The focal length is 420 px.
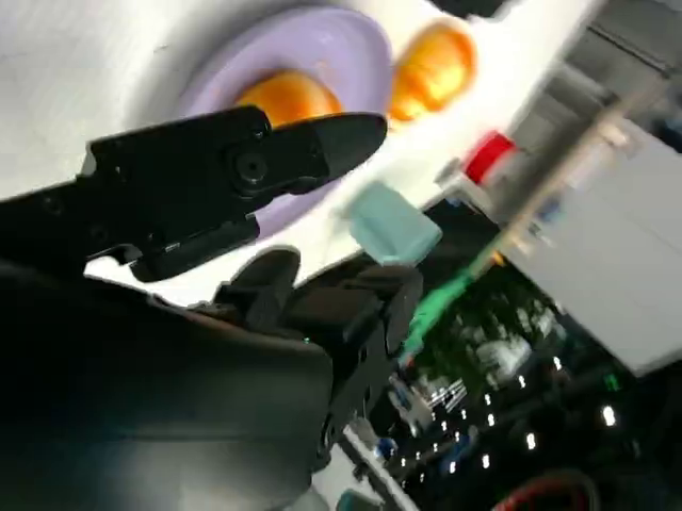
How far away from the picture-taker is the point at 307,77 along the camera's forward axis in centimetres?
26.2

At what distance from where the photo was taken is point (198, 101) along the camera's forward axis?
0.221 m

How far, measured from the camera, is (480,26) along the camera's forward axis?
0.424 m

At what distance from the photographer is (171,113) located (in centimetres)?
23.7

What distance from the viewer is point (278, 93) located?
0.814ft
